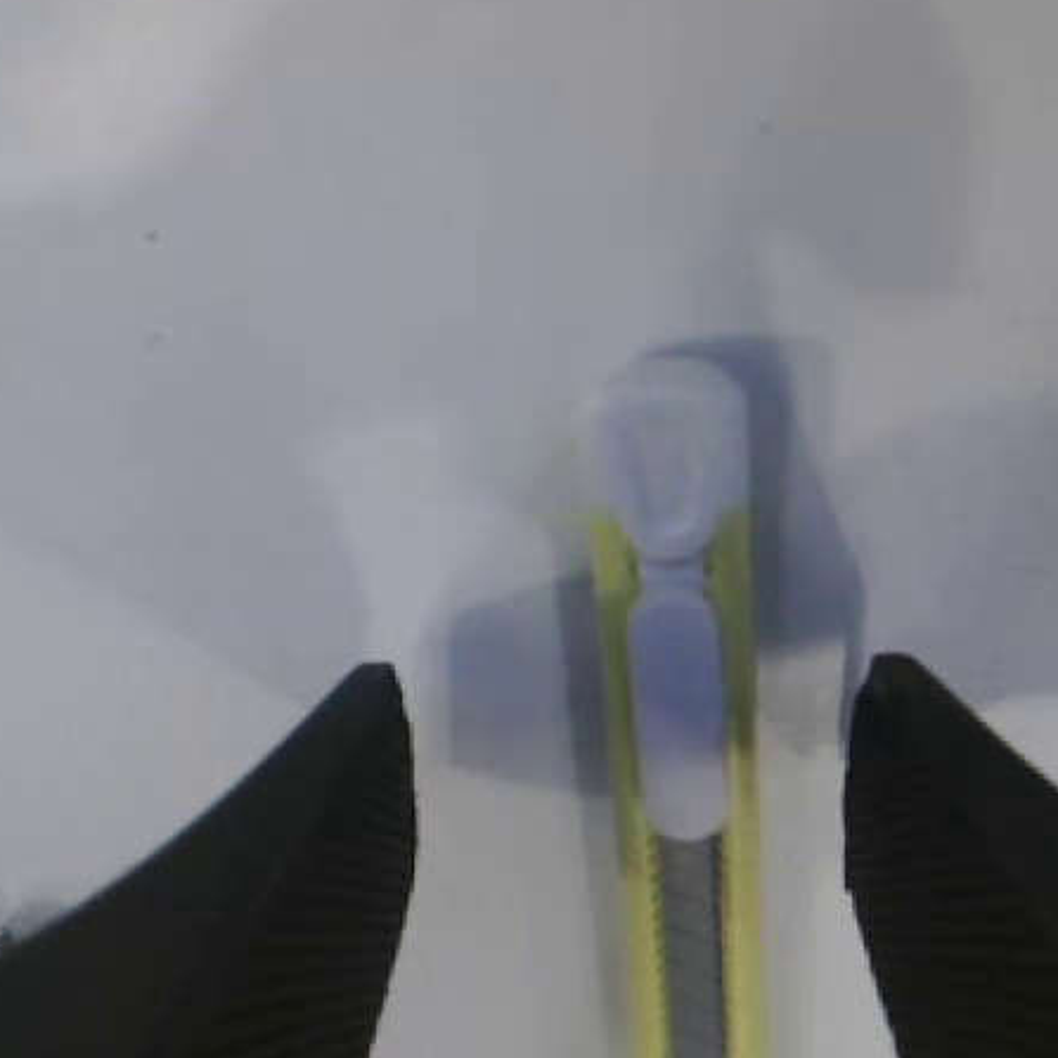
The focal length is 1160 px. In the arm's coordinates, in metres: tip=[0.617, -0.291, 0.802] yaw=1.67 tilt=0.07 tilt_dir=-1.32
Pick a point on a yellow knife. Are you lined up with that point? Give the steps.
Yellow knife: pixel (675, 872)
Going straight down, the gripper lands at: (621, 693)
Gap right in the image ≈ 0.006 m
Gap up in the image ≈ -0.018 m
Image right, in the arm's axes = (cos(yaw), sin(yaw)) = (cos(1.67), sin(1.67)) = (-0.099, 0.995)
Image up, in the arm's axes = (-sin(yaw), cos(yaw)) = (-0.995, -0.099)
Move = gap right × image right + gap up × image up = 0.006 × (-0.099, 0.995) + (-0.018) × (-0.995, -0.099) = (0.017, 0.008) m
Goal = tip + move = (0.617, -0.291) + (0.017, 0.008) = (0.634, -0.283) m
Length of the move = √(0.017² + 0.008²) = 0.019 m
Lined up (within 0.02 m)? 0.019 < 0.02, so yes
